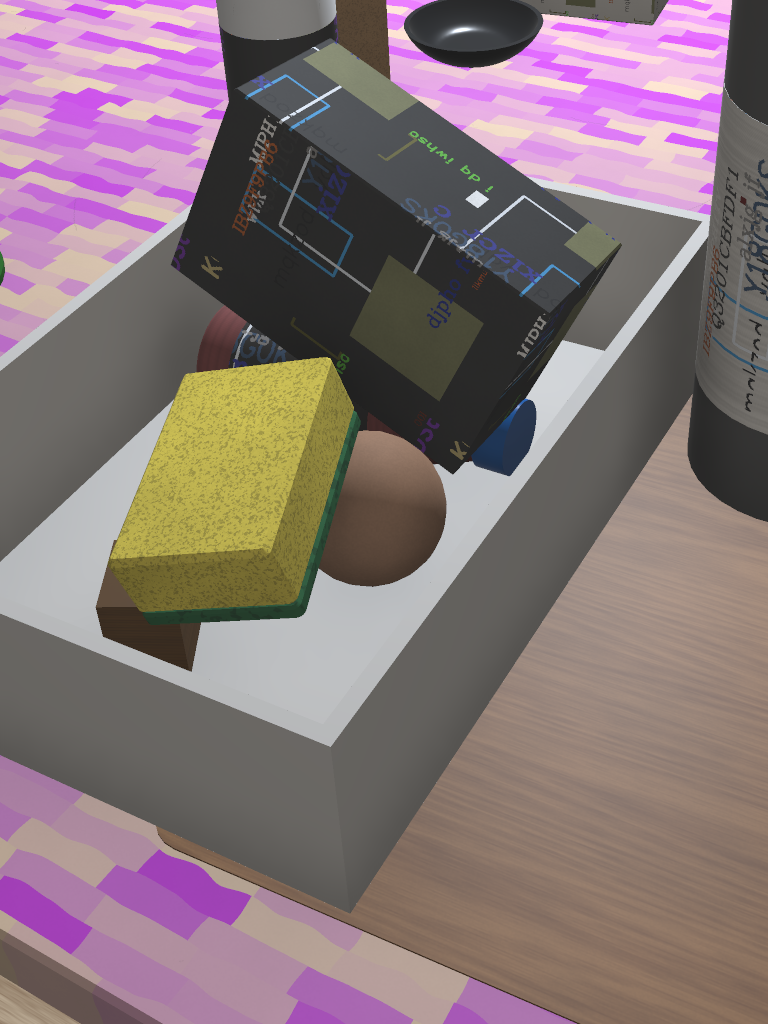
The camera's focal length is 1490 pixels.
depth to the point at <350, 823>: 41.9 cm
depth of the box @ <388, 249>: 48.4 cm
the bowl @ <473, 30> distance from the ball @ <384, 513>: 50.0 cm
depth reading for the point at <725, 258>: 51.3 cm
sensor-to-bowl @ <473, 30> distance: 90.5 cm
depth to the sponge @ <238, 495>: 46.5 cm
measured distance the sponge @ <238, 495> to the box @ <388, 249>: 9.5 cm
